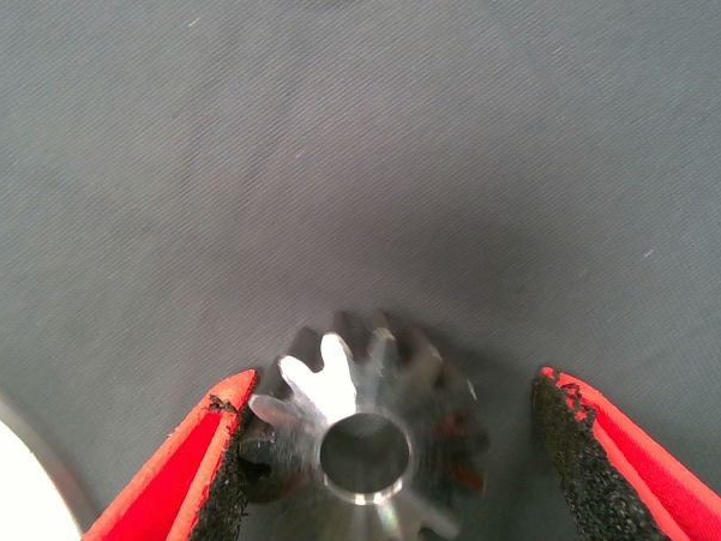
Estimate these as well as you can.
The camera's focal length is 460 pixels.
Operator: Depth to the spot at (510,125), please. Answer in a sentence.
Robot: The distance between the lens and the spot at (510,125) is 0.095m.
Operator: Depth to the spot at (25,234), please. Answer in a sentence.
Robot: The distance between the lens and the spot at (25,234) is 0.095m.
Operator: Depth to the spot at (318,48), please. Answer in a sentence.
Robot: The distance between the lens and the spot at (318,48) is 0.092m.
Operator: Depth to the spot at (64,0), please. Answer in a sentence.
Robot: The distance between the lens and the spot at (64,0) is 0.090m.
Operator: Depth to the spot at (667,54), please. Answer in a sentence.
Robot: The distance between the lens and the spot at (667,54) is 0.093m.
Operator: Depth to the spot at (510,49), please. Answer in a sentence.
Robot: The distance between the lens and the spot at (510,49) is 0.093m.
